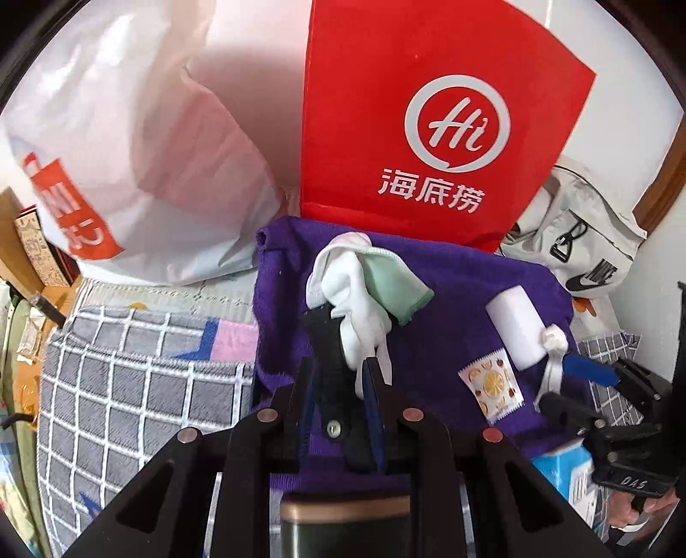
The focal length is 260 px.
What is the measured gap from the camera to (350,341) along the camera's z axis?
18.8 cm

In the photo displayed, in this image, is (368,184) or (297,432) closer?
(297,432)

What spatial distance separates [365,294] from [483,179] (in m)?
0.144

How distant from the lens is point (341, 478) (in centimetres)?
14.0

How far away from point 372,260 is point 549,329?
194 mm

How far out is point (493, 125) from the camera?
14.0 centimetres

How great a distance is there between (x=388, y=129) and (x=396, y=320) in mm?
157

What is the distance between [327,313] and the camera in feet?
0.676

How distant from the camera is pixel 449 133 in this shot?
153 millimetres

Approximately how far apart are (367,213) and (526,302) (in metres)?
0.193

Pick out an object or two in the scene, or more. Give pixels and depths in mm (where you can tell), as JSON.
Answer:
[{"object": "red paper bag", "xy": [407, 107], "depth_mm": 141}, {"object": "white foam block", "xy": [517, 326], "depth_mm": 215}, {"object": "white knotted rag", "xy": [555, 339], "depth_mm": 191}, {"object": "white plastic bag", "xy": [129, 150]}, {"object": "orange-print packet", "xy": [493, 386], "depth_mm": 204}, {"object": "grey checked blanket", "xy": [129, 386], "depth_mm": 163}]

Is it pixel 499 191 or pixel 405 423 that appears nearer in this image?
pixel 405 423

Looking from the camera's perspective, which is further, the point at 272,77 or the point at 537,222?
the point at 537,222

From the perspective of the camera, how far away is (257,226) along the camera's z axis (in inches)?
8.39

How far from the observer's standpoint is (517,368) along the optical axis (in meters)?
0.219

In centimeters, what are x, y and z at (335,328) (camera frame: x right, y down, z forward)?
(-0.3, 2.3, 19.9)

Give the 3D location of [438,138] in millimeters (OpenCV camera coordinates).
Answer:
(74, -118, 158)

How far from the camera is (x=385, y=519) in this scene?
4.06 inches
